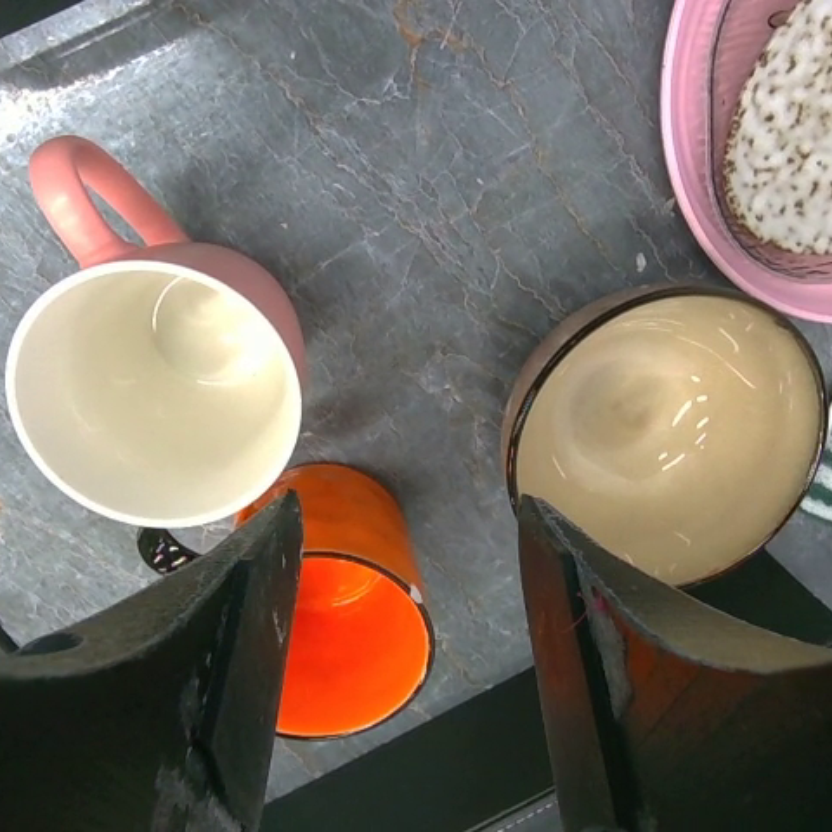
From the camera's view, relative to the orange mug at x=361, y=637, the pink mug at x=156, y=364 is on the left.
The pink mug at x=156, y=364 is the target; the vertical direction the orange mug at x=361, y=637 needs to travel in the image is up.
